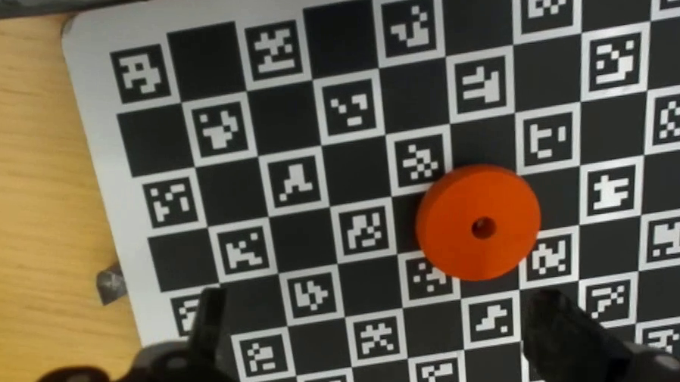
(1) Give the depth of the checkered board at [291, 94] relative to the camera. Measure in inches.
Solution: 6.6 inches
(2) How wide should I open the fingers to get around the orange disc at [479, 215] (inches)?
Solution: 1.5 inches
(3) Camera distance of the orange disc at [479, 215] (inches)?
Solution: 6.7 inches
